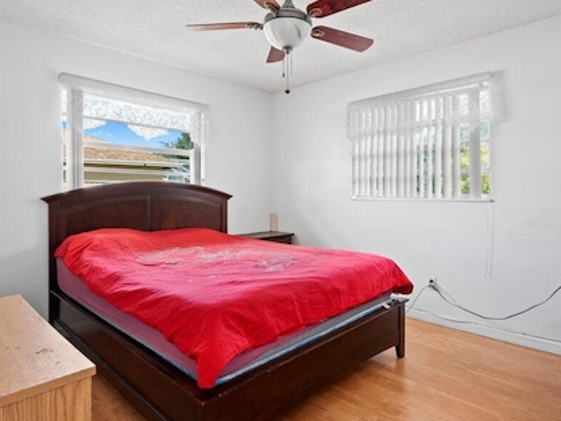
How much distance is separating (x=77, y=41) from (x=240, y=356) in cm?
321

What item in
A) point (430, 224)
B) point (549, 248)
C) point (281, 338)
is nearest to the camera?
point (281, 338)

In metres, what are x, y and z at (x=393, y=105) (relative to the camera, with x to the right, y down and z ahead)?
(1.18, -1.09, 3.69)

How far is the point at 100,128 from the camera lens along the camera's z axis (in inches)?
142

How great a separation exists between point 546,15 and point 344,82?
1.98m

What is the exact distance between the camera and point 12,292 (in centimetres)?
311

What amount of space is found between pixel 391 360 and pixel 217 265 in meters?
1.50

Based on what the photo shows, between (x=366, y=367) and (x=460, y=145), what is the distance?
208 cm

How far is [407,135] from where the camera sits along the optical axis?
3579 mm

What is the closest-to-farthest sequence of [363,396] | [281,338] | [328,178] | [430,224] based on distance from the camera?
1. [281,338]
2. [363,396]
3. [430,224]
4. [328,178]

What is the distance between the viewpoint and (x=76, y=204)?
3.32 meters

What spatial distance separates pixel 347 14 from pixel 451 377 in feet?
8.97

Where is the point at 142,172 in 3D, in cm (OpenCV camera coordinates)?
(-145, -42, 391)

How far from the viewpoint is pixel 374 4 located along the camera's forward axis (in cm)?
256

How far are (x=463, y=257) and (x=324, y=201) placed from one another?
169 centimetres

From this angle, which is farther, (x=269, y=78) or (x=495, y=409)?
(x=269, y=78)

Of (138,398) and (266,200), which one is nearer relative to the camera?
(138,398)

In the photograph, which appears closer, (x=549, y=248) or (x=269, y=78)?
(x=549, y=248)

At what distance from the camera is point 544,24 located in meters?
2.75

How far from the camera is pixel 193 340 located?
162 cm

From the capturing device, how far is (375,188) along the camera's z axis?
3.90m

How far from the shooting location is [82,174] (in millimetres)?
3495

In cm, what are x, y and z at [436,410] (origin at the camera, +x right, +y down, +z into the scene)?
(91, 116, 216)
